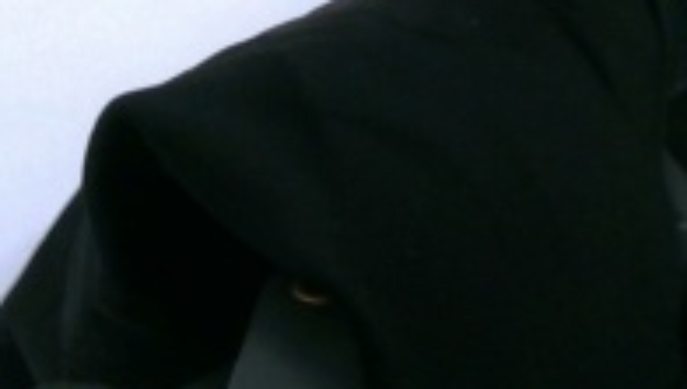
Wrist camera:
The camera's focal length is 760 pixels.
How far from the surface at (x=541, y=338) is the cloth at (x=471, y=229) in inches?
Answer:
Roughly 0.5 inches
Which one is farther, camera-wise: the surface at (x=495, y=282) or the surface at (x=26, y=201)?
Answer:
The surface at (x=26, y=201)
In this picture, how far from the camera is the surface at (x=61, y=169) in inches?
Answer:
Roughly 10.2 inches
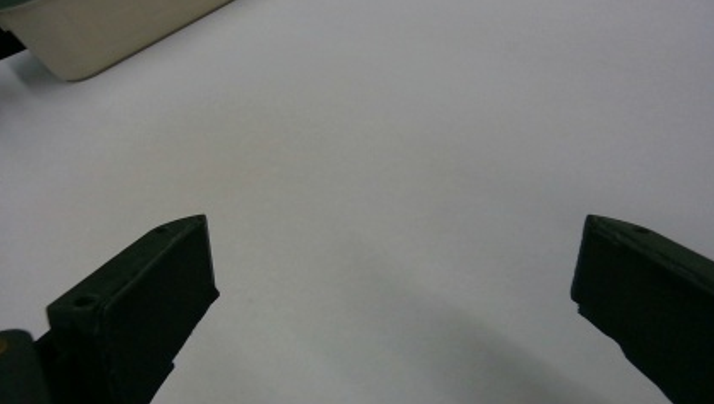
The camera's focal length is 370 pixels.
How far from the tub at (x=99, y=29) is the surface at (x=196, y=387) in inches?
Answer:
Roughly 14.0 inches
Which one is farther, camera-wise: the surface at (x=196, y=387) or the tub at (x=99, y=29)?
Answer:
The tub at (x=99, y=29)
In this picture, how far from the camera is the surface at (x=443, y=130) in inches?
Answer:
Roughly 8.4 inches
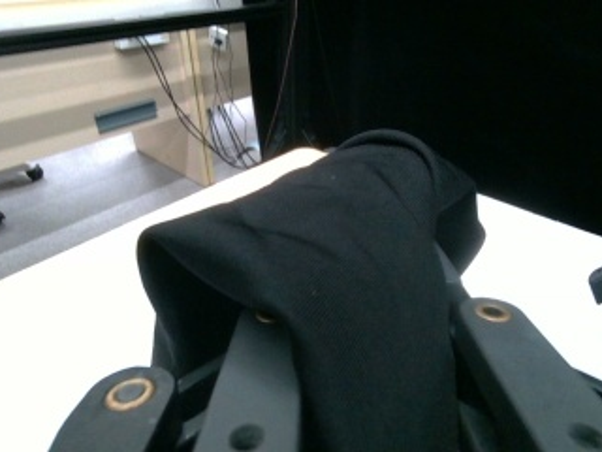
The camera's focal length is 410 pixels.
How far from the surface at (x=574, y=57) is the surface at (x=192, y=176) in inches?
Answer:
Roughly 56.9 inches
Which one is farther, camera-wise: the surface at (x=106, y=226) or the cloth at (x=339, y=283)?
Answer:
The surface at (x=106, y=226)
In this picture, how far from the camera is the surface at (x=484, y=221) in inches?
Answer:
Roughly 17.2 inches
